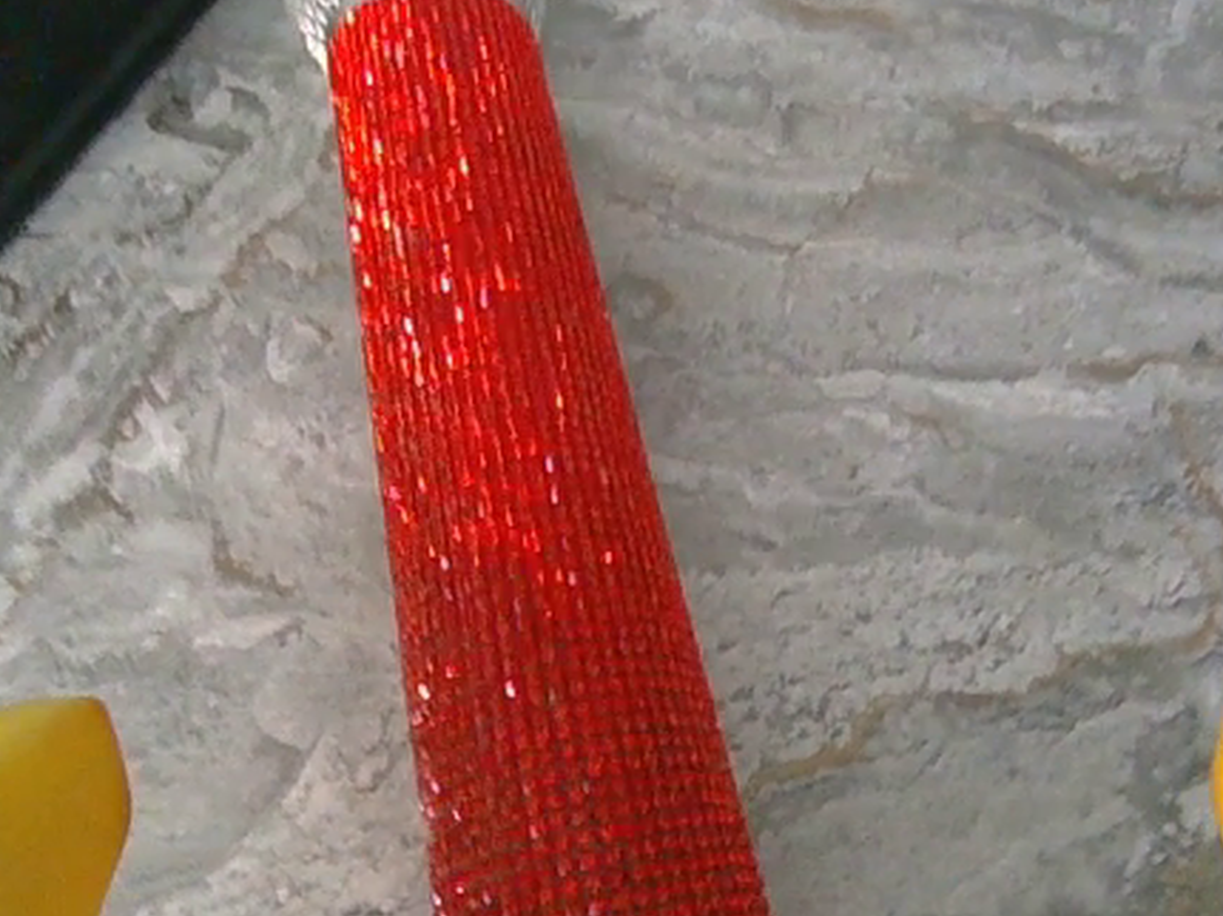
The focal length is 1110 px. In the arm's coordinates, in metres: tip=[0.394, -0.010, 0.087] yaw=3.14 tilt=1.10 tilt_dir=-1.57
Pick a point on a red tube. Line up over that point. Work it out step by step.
Red tube: pixel (590, 843)
Spot straight below the gripper: (676, 843)
Error right in the image ≈ -0.009 m
Error up in the image ≈ -0.001 m
Image right, in the arm's axes = (cos(yaw), sin(yaw)) = (cos(3.14), sin(3.14)) = (-1.000, 0.002)
Image up, in the arm's axes = (-sin(yaw), cos(yaw)) = (-0.002, -1.000)
Move = error right × image right + error up × image up = -0.009 × (-1.000, 0.002) + (-0.001) × (-0.002, -1.000) = (0.009, 0.001) m
New position = tip + move = (0.394, -0.010) + (0.009, 0.001) = (0.403, -0.009) m
Length of the move = √(0.009² + 0.001²) = 0.009 m
Already lined up (within 0.02 m)? 0.009 < 0.02, so yes
